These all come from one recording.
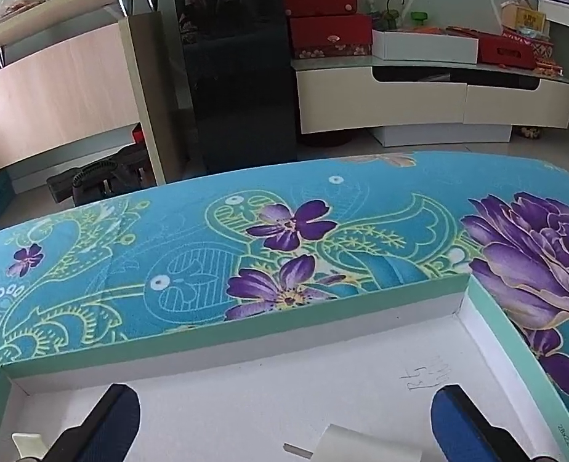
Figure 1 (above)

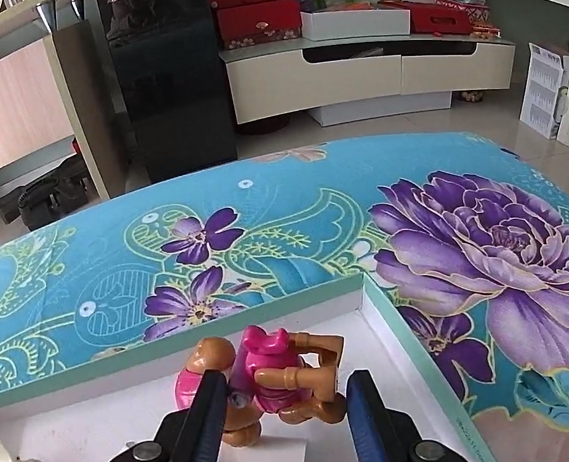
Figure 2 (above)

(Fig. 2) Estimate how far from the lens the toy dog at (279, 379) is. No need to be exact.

~11cm.

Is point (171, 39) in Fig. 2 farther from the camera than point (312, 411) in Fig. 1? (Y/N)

Y.

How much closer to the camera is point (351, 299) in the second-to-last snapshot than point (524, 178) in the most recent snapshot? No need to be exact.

14cm.

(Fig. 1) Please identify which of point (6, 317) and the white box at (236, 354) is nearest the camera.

The white box at (236, 354).

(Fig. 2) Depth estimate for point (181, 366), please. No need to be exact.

~21cm.

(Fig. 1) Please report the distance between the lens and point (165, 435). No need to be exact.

~16cm.

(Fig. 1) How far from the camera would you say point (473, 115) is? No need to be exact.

~131cm.

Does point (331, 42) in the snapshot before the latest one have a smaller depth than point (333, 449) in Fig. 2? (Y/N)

N.

